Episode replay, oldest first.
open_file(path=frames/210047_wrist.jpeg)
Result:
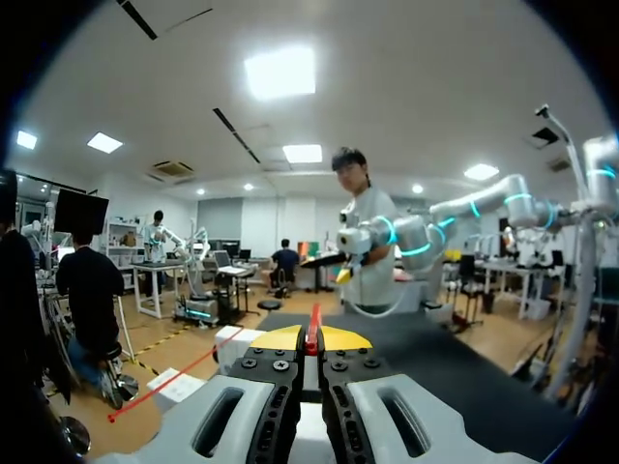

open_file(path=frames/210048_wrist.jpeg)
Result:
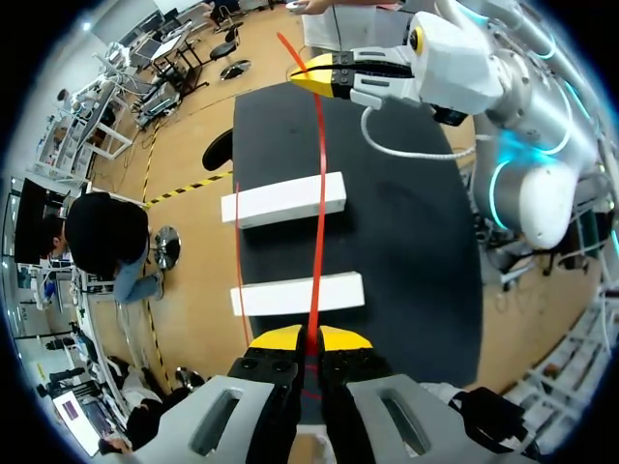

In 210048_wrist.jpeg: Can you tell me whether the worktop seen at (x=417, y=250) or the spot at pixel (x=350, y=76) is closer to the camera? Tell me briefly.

The spot at pixel (x=350, y=76), I think.

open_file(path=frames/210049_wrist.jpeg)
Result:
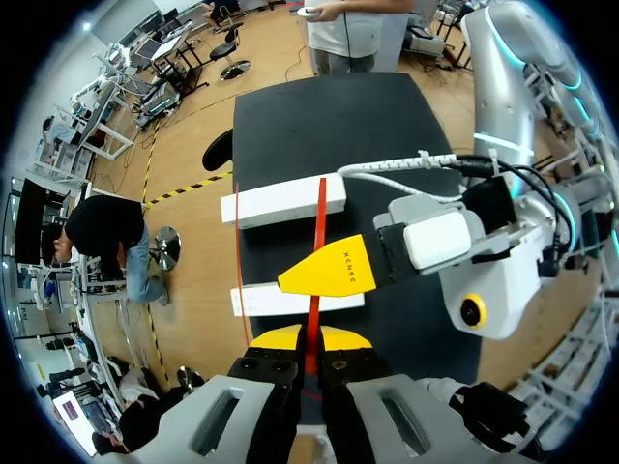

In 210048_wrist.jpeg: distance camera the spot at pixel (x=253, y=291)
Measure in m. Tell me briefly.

The spot at pixel (x=253, y=291) sits about 0.41 metres away.

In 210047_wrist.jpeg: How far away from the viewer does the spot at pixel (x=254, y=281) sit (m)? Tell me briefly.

Roughly 5.24 metres.

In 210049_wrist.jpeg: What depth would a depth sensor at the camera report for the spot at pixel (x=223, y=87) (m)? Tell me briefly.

Close to 1.56 metres.

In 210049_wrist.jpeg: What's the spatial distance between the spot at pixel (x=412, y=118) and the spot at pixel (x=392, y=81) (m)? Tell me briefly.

Roughly 0.19 metres.

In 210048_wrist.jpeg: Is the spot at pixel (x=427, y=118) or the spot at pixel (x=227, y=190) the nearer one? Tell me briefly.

The spot at pixel (x=427, y=118) is the nearer one.

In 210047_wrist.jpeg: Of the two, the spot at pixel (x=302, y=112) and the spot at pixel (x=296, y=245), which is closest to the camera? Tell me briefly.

The spot at pixel (x=302, y=112) is closer to the camera.

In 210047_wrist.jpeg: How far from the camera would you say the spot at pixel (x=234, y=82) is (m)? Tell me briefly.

The depth is 1.46 metres.

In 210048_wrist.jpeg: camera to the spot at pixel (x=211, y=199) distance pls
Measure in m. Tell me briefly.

Its depth is about 1.41 metres.

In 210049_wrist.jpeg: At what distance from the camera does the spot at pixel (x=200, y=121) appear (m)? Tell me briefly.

Roughly 1.53 metres.

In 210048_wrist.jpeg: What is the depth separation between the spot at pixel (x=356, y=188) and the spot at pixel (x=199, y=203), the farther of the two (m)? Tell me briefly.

by 0.89 metres

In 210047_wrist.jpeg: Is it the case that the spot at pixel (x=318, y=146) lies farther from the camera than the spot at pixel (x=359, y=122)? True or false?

True.

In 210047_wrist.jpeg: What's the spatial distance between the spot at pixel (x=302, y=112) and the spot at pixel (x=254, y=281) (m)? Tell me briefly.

Around 4.34 metres.

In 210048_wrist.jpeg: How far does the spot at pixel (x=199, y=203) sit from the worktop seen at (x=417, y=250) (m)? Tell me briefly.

I get 1.52 metres.

